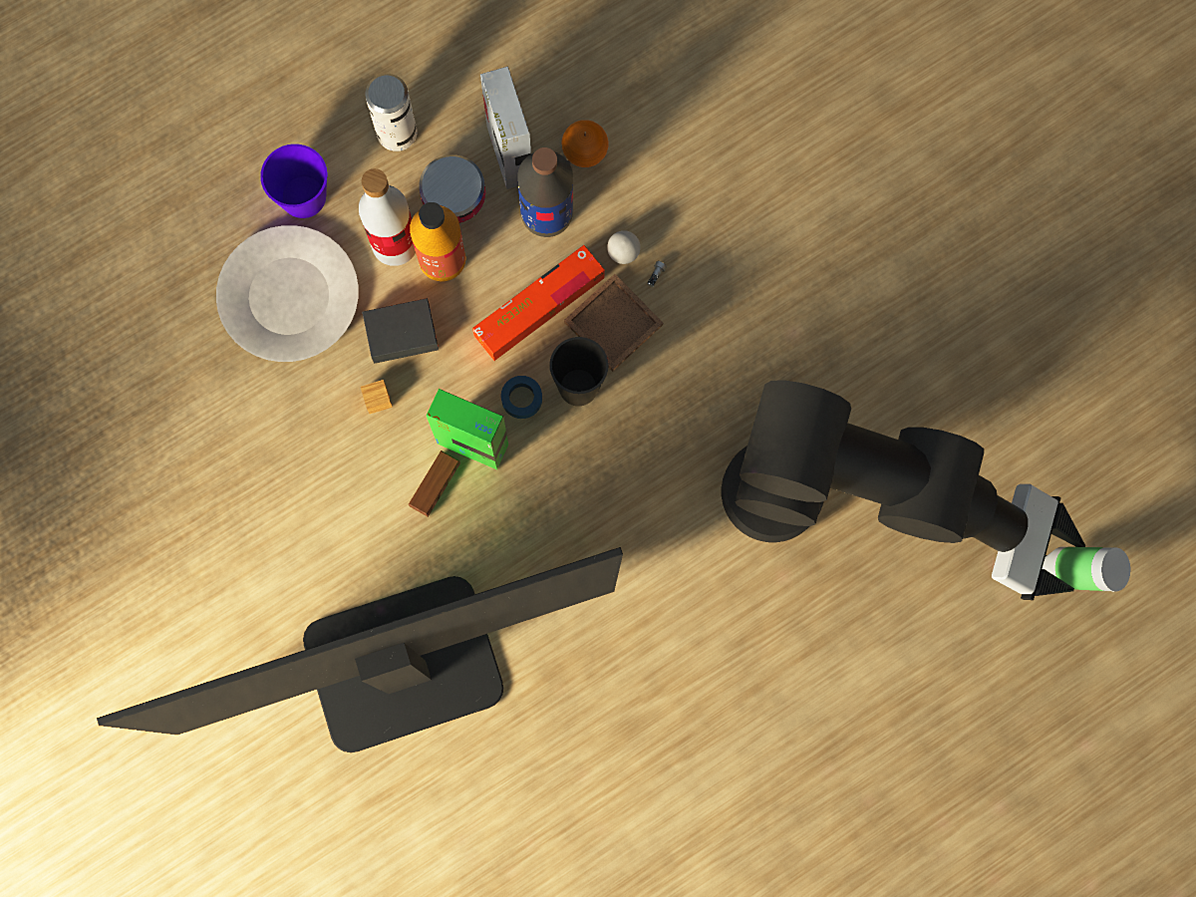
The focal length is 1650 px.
Straight-line distance, the cup located at [295, 179] to the can located at [391, 112]: 0.2 m.
In terms of distance to the camera, between the can located at [391, 112] and the spot at pixel [811, 437] the larger belongs to the can located at [391, 112].
The photo places the spot at pixel [787, 842] at a depth of 2.0 m.
In this image, the depth of the bottle located at [1089, 567] is roughly 2.0 m.
